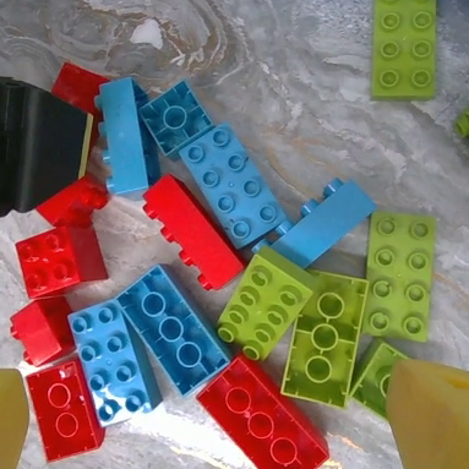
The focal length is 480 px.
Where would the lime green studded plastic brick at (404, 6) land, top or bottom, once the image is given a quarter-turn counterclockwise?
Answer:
top
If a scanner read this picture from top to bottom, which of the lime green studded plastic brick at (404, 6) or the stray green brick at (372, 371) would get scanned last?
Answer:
the stray green brick
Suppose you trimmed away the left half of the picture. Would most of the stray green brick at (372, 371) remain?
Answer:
yes
